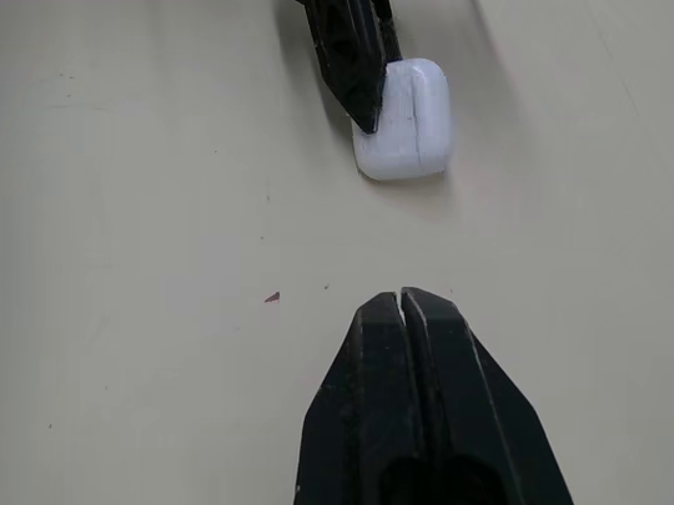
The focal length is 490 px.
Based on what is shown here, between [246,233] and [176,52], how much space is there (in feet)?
0.322

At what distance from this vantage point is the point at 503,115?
0.802 feet

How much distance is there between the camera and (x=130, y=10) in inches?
9.27

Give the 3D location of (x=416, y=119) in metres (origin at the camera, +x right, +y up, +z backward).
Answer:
(0.032, 0.055, -0.200)

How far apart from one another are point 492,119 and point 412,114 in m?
0.063

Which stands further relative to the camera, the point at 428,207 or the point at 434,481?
the point at 428,207

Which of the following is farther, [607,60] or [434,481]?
[607,60]

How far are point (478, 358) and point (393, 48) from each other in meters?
0.175

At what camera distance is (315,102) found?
22.9 centimetres

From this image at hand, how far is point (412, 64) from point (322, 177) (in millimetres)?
60

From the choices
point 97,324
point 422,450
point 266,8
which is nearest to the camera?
point 422,450

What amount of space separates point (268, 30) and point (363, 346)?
8.29 inches

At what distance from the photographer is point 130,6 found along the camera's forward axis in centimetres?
23.6

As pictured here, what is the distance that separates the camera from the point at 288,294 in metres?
0.191

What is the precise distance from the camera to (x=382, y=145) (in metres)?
0.205

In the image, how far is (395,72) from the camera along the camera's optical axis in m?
0.200

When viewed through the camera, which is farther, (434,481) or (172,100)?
(172,100)

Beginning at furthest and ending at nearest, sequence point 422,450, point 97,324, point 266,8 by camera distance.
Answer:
point 266,8, point 97,324, point 422,450

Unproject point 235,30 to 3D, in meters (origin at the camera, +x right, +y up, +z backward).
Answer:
(-0.049, 0.108, -0.239)

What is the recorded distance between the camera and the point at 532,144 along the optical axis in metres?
0.241

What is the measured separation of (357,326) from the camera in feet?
0.261

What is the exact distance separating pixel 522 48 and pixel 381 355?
0.834 feet

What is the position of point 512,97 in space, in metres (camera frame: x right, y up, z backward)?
(0.091, 0.081, -0.251)
